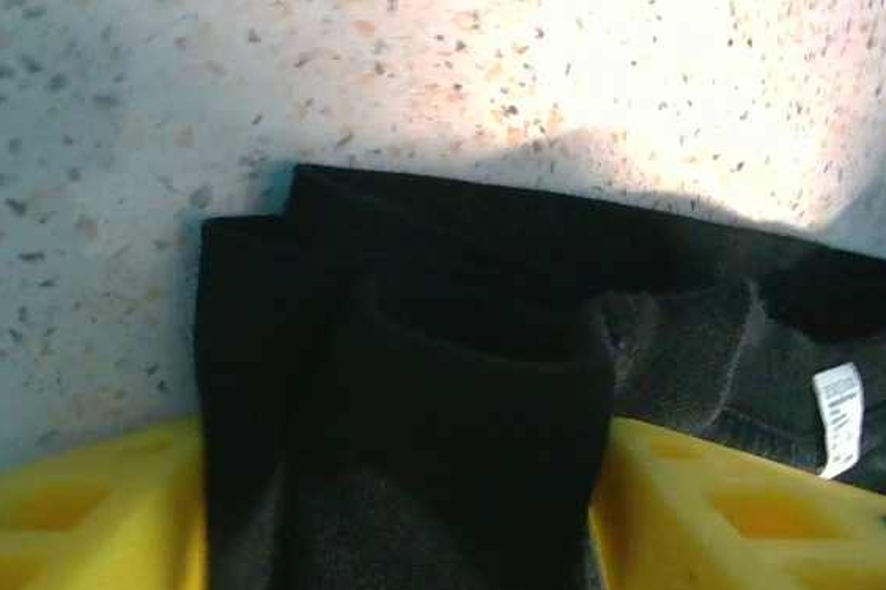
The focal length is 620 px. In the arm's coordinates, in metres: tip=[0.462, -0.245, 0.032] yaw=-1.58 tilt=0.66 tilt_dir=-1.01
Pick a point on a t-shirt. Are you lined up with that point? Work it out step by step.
T-shirt: pixel (447, 365)
Spot straight below the gripper: (407, 447)
Error right in the image ~ -0.003 m
Error up in the image ~ 0.018 m
Image right, in the arm's axes = (cos(yaw), sin(yaw)) = (cos(-1.58), sin(-1.58)) = (-0.009, -1.000)
Image up, in the arm's axes = (-sin(yaw), cos(yaw)) = (1.000, -0.009)
Move = error right * image right + error up * image up = -0.003 * (-0.009, -1.000) + 0.018 * (1.000, -0.009) = (0.018, 0.003) m
Target = tip + move = (0.462, -0.245) + (0.018, 0.003) = (0.480, -0.242) m
Distance to move = sqrt(0.018**2 + 0.003**2) = 0.018 m
Lined up (within 0.02 m)? 0.018 < 0.02, so yes
